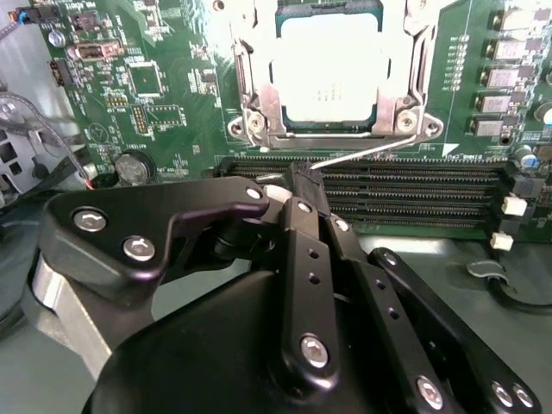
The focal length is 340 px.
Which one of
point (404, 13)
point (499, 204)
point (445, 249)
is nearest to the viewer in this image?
point (404, 13)

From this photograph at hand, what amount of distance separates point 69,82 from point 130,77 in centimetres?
3.6

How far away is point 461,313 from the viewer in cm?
15.3

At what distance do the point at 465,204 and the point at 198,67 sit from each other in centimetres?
14.7

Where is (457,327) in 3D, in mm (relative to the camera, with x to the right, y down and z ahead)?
(52, 35, 96)

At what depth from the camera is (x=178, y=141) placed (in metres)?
0.188

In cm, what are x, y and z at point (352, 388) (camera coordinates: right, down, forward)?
(1.5, 3.7, 6.8)

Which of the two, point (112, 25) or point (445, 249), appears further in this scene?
point (445, 249)

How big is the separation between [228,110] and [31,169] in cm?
16.1

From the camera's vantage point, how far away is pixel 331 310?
75 mm

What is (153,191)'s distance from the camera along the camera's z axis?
9.2 centimetres

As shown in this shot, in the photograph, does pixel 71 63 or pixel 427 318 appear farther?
pixel 71 63

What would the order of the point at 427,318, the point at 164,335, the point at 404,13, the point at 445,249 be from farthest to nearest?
the point at 445,249
the point at 404,13
the point at 427,318
the point at 164,335

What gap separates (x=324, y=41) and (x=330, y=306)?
0.360 ft

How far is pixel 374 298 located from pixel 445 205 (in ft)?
0.354

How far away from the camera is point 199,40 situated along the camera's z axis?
0.511 feet

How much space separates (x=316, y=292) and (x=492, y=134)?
0.118 metres

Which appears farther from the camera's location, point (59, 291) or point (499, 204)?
point (499, 204)

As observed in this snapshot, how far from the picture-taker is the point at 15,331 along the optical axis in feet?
0.528

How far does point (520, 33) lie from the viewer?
0.417ft

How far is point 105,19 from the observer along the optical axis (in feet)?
0.523

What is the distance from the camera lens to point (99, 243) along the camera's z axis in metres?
0.069

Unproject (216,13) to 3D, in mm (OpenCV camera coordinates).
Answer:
(-26, -84, 148)
